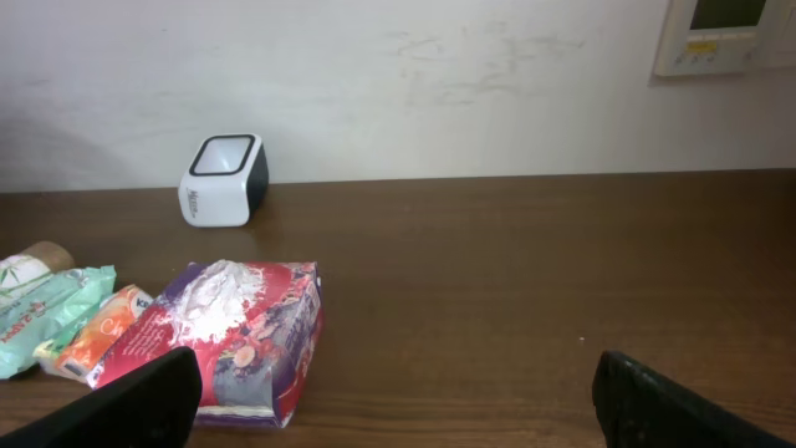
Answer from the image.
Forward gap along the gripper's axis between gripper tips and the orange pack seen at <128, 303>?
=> 18.7 centimetres
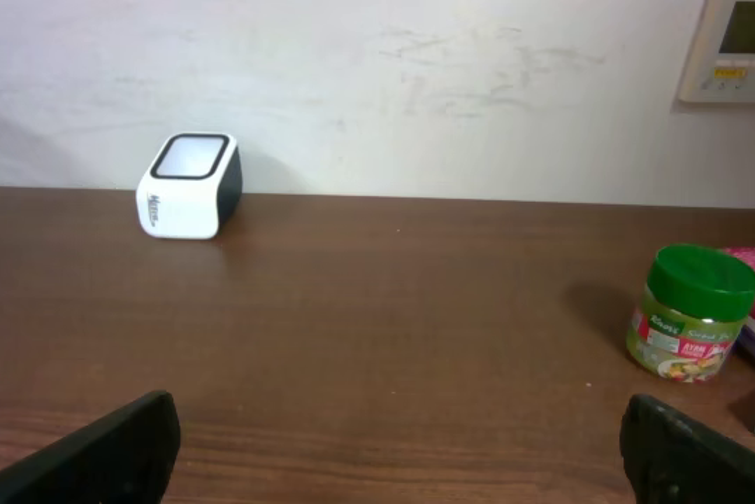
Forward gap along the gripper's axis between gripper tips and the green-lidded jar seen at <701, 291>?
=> 18.7 centimetres
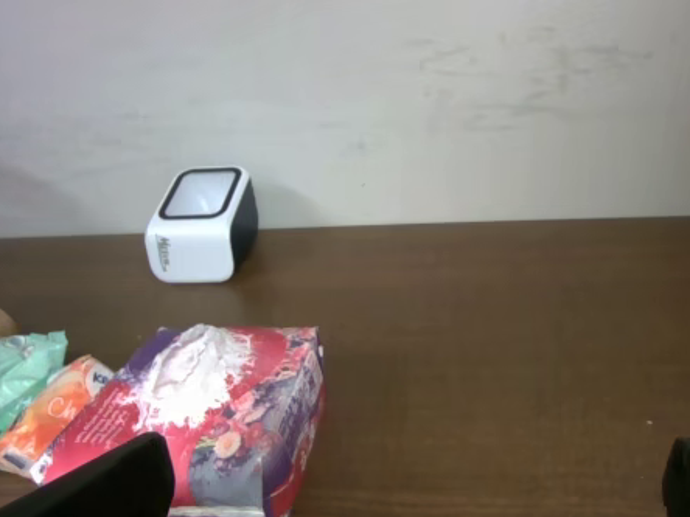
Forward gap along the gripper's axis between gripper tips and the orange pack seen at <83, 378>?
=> 18.7 centimetres
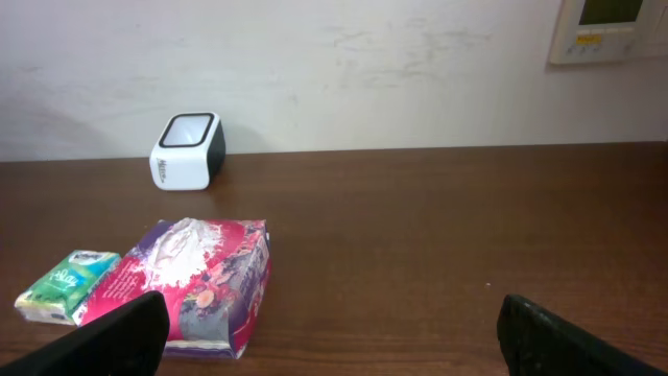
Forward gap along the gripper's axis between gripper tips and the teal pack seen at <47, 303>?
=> 15.5 centimetres
